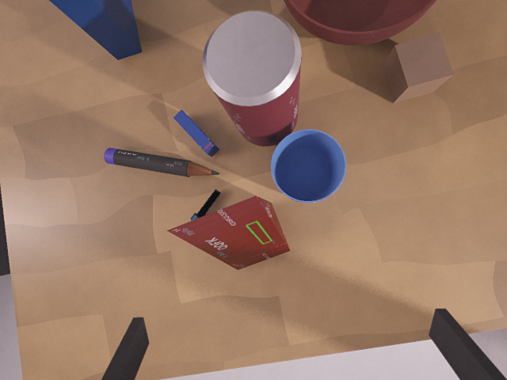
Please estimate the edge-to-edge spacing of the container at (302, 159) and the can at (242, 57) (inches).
0.4
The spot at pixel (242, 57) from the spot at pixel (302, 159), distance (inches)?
5.3
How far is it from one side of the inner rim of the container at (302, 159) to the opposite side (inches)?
2.4
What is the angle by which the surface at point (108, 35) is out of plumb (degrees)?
0
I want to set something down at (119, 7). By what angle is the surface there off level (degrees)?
90
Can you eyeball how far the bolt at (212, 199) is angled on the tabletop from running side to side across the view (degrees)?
53
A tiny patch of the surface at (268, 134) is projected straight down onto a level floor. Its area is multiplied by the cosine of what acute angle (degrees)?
90
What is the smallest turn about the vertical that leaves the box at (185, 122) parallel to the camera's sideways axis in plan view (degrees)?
47
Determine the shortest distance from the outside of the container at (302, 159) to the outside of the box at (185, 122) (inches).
2.6
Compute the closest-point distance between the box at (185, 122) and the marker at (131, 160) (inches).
0.5
